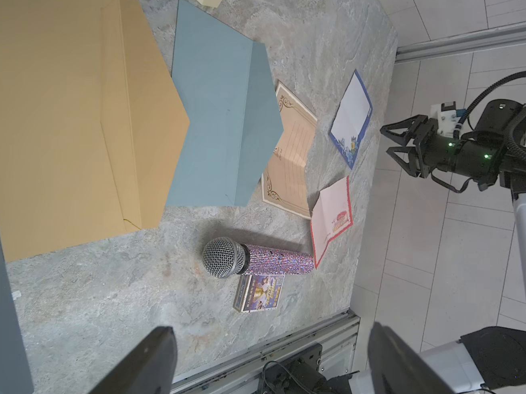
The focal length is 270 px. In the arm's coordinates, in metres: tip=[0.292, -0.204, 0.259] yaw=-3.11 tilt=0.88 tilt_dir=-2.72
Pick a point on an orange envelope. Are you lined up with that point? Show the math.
Orange envelope: pixel (82, 120)
Where the gripper would land if lowered vertically: (83, 210)
Offset right in the image ~ 0.009 m
Offset up in the image ~ 0.080 m
Image right, in the arm's axes = (cos(yaw), sin(yaw)) = (cos(-3.11), sin(-3.11)) = (-1.000, -0.032)
Image up, in the arm's axes = (-sin(yaw), cos(yaw)) = (0.032, -1.000)
Move = offset right * image right + offset up * image up = 0.009 * (-1.000, -0.032) + 0.080 * (0.032, -1.000) = (-0.006, -0.080) m
New position = tip + move = (0.292, -0.204) + (-0.006, -0.080) = (0.286, -0.284) m
Distance to move = sqrt((-0.006)**2 + (-0.080)**2) = 0.080 m
Lined up (within 0.02 m)? 0.080 >= 0.02, so no
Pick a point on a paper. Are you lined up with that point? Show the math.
Paper: pixel (283, 180)
Where the gripper would land if lowered vertically: (83, 210)
Offset right in the image ~ 0.267 m
Offset up in the image ~ -0.004 m
Image right, in the arm's axes = (cos(yaw), sin(yaw)) = (cos(-3.11), sin(-3.11)) = (-1.000, -0.032)
Image up, in the arm's axes = (-sin(yaw), cos(yaw)) = (0.032, -1.000)
Move = offset right * image right + offset up * image up = 0.267 * (-1.000, -0.032) + (-0.004) * (0.032, -1.000) = (-0.267, -0.005) m
New position = tip + move = (0.292, -0.204) + (-0.267, -0.005) = (0.025, -0.209) m
Distance to move = sqrt((-0.267)**2 + (-0.005)**2) = 0.267 m
Lined up (within 0.02 m)? 0.267 >= 0.02, so no
